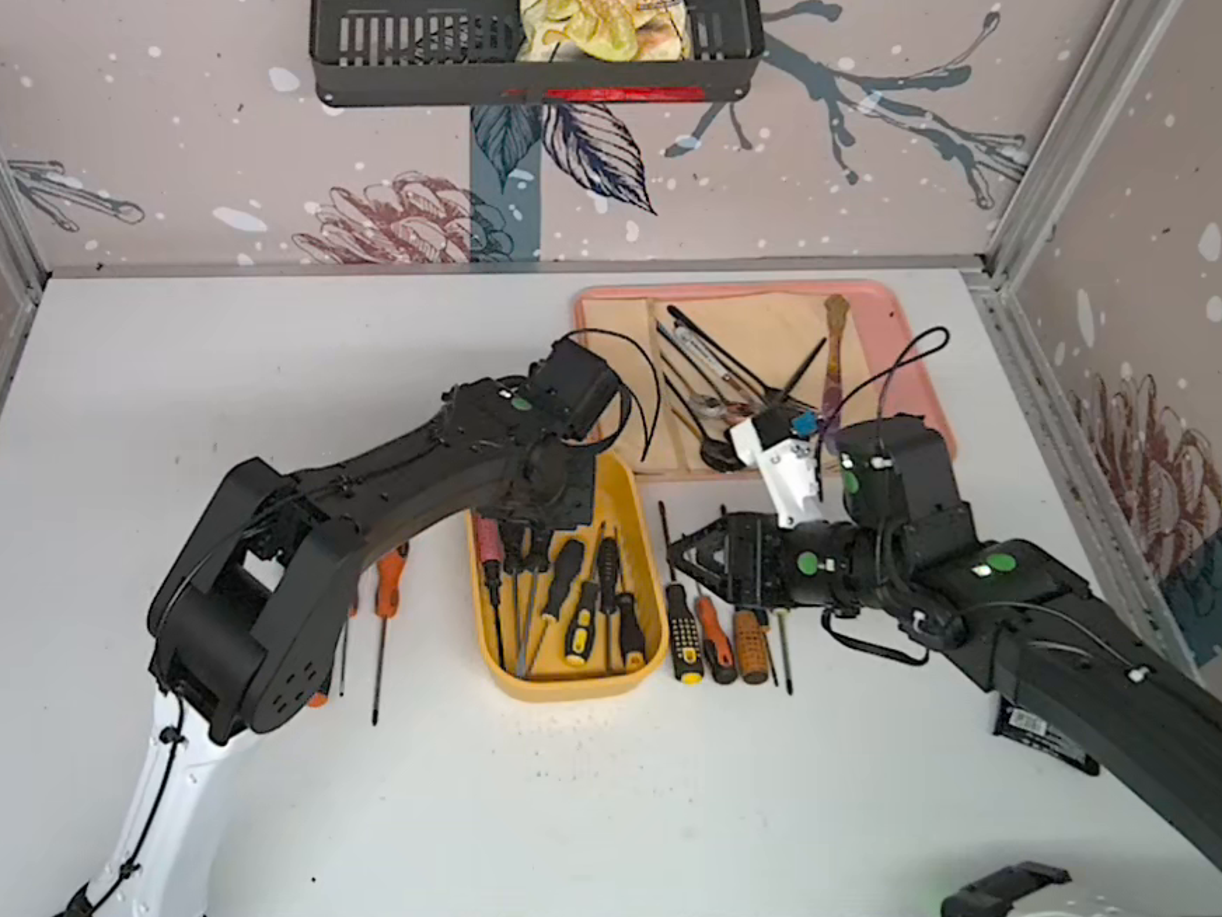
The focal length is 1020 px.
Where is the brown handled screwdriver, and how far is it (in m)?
(754, 654), 0.901 m
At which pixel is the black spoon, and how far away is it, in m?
(778, 404), 1.095 m
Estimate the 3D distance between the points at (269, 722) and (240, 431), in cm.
56.2
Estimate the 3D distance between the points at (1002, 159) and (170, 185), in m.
0.978
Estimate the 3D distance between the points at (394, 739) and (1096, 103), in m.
0.952
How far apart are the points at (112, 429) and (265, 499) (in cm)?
60.1
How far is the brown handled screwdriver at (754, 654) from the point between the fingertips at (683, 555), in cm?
15.8
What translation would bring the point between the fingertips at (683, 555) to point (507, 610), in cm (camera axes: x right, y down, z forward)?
-13.5, 7.5, 12.5
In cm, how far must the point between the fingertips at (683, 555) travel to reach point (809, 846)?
26.1
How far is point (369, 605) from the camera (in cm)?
94.8
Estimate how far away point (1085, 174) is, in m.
1.136
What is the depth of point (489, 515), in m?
0.888
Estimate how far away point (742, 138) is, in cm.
117.5
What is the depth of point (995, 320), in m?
1.205
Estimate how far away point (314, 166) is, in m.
1.175
